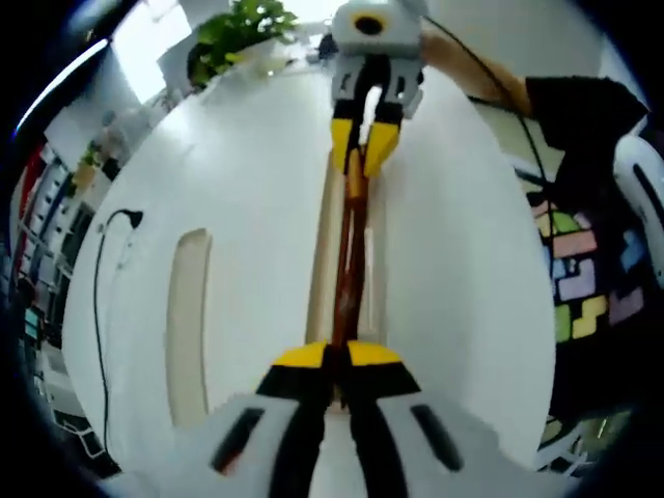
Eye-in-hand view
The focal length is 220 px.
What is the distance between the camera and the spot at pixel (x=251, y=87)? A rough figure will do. 19 in
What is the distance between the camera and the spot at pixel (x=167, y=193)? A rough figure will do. 11 in
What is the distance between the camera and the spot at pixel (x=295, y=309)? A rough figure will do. 6 in
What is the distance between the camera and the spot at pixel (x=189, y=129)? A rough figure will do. 17 in
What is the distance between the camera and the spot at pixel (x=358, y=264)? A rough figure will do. 6 in
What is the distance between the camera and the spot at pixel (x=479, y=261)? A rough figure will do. 6 in
